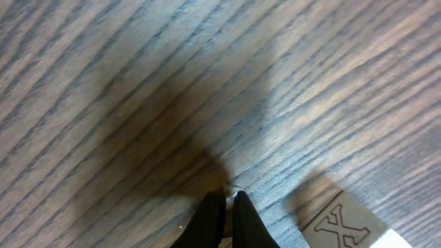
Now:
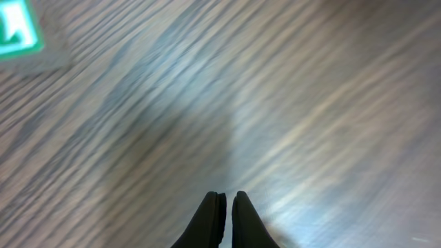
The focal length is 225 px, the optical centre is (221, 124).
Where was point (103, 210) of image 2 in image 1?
[80, 133]
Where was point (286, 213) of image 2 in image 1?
[361, 159]
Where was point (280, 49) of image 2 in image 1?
out of view
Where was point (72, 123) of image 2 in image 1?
out of view
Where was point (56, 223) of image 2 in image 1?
[9, 147]
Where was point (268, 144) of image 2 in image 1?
[351, 46]
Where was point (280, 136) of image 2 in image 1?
[372, 34]
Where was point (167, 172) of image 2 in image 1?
[183, 79]
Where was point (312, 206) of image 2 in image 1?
[400, 152]
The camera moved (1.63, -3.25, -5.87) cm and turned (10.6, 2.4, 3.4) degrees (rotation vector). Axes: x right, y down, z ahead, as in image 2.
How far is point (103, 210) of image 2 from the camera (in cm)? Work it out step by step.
Match in image 1: (80, 133)
Lens distortion: small
Corrected for the turn = (80, 133) rotated by (-10.6, -2.4, -3.4) degrees = (64, 186)
Shift in x = 64 - 103 = -39 px
Pixels from centre = 64 - 221 = -157 px
Depth = (focal length * move right - pixels from centre * move ahead) / shift = (225 * 1.63 - (-157) * (-5.87)) / (-39) = (366.75 - 921.59) / (-39) = -554.84 / (-39) = 14.2 cm
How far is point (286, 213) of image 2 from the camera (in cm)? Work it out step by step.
Match in image 1: (361, 159)
Lens distortion: small
Corrected for the turn = (361, 159) rotated by (-10.6, -2.4, -3.4) degrees = (357, 193)
Shift in x = 357 - 286 = 71 px
Pixels from centre = 357 - 221 = 136 px
Depth = (focal length * move right - pixels from centre * move ahead) / shift = (225 * 1.63 - 136 * (-5.87)) / 71 = (366.75 - (-798.32)) / 71 = 1165.07 / 71 = 16.4 cm
